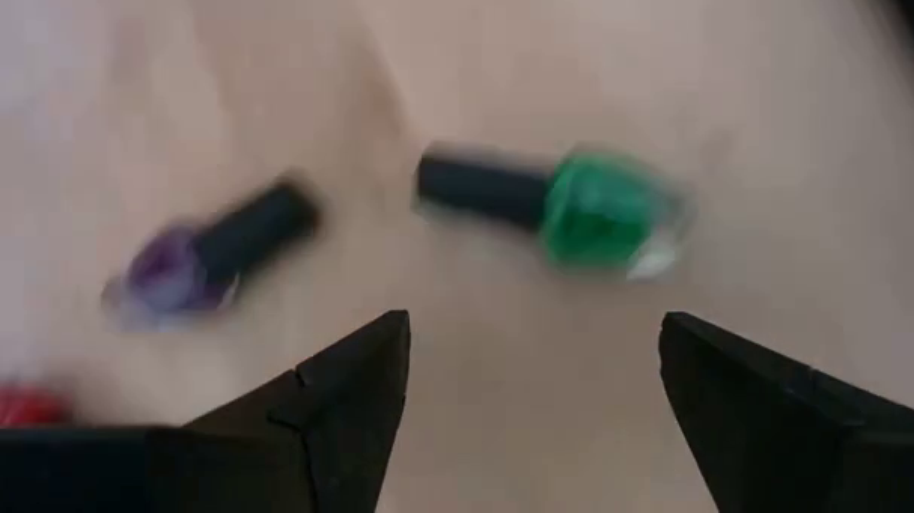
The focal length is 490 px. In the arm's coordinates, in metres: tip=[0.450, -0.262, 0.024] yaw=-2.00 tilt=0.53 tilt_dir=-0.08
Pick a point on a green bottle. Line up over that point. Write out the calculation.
Green bottle: at (604, 209)
Spot straight below the gripper: (533, 324)
Error right in the picture ≈ 0.016 m
Error up in the picture ≈ 0.024 m
Picture right, in the arm's axes = (cos(yaw), sin(yaw)) = (cos(-2.00), sin(-2.00)) = (-0.416, -0.909)
Picture up, in the arm's axes = (-sin(yaw), cos(yaw)) = (0.909, -0.416)
Move = error right * picture right + error up * picture up = 0.016 * (-0.416, -0.909) + 0.024 * (0.909, -0.416) = (0.015, -0.025) m
New position = tip + move = (0.450, -0.262) + (0.015, -0.025) = (0.465, -0.287) m
Distance to move = sqrt(0.015^2 + (-0.025)^2) = 0.029 m
Lined up already (within 0.02 m)? 0.029 >= 0.02, so no
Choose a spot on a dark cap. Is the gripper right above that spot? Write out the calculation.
Dark cap: at (484, 188)
Spot straight below the gripper: (533, 324)
Error right in the picture ≈ -0.009 m
Error up in the picture ≈ 0.030 m
Picture right, in the arm's axes = (cos(yaw), sin(yaw)) = (cos(-2.00), sin(-2.00)) = (-0.416, -0.909)
Picture up, in the arm's axes = (-sin(yaw), cos(yaw)) = (0.909, -0.416)
Move = error right * picture right + error up * picture up = -0.009 * (-0.416, -0.909) + 0.030 * (0.909, -0.416) = (0.031, -0.004) m
New position = tip + move = (0.450, -0.262) + (0.031, -0.004) = (0.481, -0.266) m
Distance to move = sqrt(0.031^2 + (-0.004)^2) = 0.031 m
Lined up (within 0.02 m)? 0.031 >= 0.02, so no
